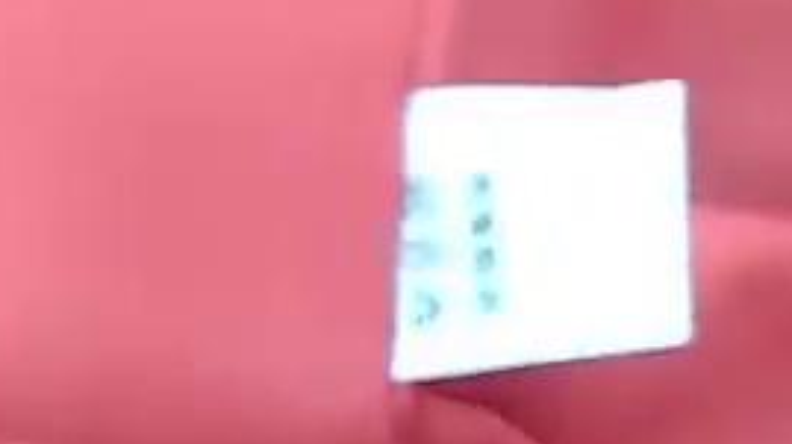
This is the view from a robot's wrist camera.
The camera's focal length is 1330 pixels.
- is the white label at (543,230) over 1.2cm wide
= yes
- Give me the depth of the white label at (543,230). I need it in centimeters. Number only.
= 12.4
